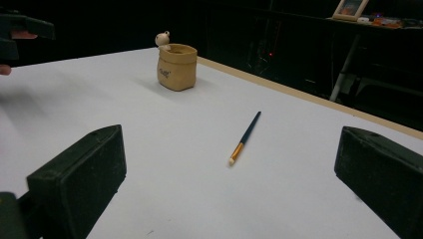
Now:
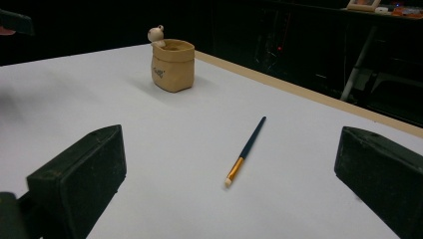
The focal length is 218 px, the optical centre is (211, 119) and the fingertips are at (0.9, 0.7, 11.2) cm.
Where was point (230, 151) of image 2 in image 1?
[231, 138]
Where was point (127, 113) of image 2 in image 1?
[137, 108]
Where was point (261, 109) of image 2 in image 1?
[257, 106]
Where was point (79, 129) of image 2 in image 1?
[95, 122]
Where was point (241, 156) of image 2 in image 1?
[241, 142]
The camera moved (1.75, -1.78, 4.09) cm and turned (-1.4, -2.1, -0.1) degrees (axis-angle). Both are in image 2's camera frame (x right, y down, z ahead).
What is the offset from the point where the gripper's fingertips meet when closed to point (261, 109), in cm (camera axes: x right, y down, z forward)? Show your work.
In image 1: (257, 106)
Lens distortion: small
With the camera's turn undone = (257, 106) rotated by (1.4, 2.1, 0.1) degrees = (266, 101)
Parallax in y = 101 - 109 = -8 px, too small to triangulate
Estimated depth ~ 36.1 cm
Right of the camera = (x - centre x) * depth / focal length = (261 - 211) * 36.1 / 218 = 8.3 cm
Down from the camera = (y - centre y) * depth / focal length = (109 - 119) * 36.1 / 218 = -1.7 cm
From the fingertips = (right, down, depth) - fingertips = (8.3, -1.7, 36.1) - (0.9, 0.7, 11.2) = (7.4, -2.4, 24.9) cm
Would closing now pinch that exact spot? no
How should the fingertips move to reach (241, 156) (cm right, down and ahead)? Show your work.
In image 1: (241, 142)
Lens distortion: small
With the camera's turn undone = (241, 142) rotated by (1.4, 2.1, 0.1) degrees = (249, 137)
Parallax in y = 137 - 156 = -19 px
Pixels from centre = 137 - 119 = 18 px
Depth = (focal length * move down - pixels from centre * move ahead) / parallax = (218 * (-1.78) - 18 * 4.09) / (-19) = (-388.04 - 73.62) / (-19) = -461.66 / (-19) = 24.3 cm
Right of the camera ~ 3.5 cm
Down from the camera ~ 4.2 cm
From the fingertips = (right, down, depth) - fingertips = (3.5, 4.2, 24.3) - (0.9, 0.7, 11.2) = (2.6, 3.5, 13.1) cm
Would closing now pinch that exact spot? no
